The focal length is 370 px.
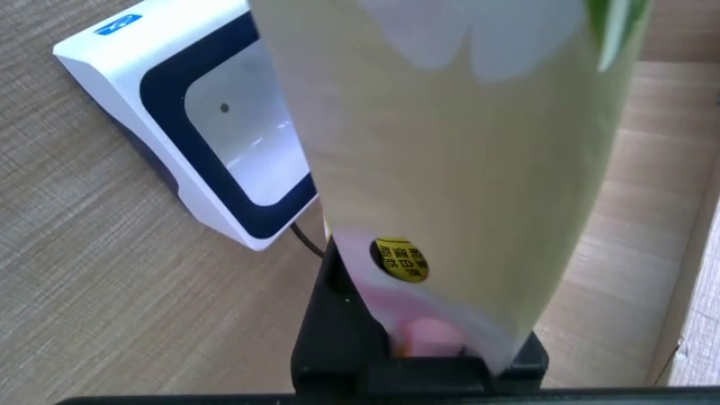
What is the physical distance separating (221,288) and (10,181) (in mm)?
123

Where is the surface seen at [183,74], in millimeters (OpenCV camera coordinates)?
(-72, -52, 149)

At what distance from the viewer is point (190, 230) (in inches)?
8.50

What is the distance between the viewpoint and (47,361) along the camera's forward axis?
18.1 cm

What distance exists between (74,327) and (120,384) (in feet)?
0.160

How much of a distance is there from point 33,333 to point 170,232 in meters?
0.075

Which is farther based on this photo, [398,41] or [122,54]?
[122,54]

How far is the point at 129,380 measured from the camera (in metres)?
0.214

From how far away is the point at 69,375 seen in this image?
190 millimetres

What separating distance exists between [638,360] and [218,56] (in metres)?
0.399

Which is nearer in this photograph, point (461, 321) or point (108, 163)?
point (461, 321)

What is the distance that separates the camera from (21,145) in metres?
0.153

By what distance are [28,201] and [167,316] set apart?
9.7 cm

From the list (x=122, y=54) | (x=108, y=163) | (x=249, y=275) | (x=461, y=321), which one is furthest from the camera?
(x=249, y=275)

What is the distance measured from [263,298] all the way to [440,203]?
0.797 feet

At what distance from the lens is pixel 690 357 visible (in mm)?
205

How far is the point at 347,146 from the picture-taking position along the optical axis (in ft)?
0.165

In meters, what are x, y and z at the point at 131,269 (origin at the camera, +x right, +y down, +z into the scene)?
(-0.125, 0.037, 0.198)

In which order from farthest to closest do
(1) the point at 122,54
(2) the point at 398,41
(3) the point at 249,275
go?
(3) the point at 249,275, (1) the point at 122,54, (2) the point at 398,41

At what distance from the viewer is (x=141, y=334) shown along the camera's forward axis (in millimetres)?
212

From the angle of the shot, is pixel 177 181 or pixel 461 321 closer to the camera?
pixel 461 321

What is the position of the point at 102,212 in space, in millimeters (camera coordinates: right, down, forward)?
(-128, 5, 181)

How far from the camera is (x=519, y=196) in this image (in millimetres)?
47
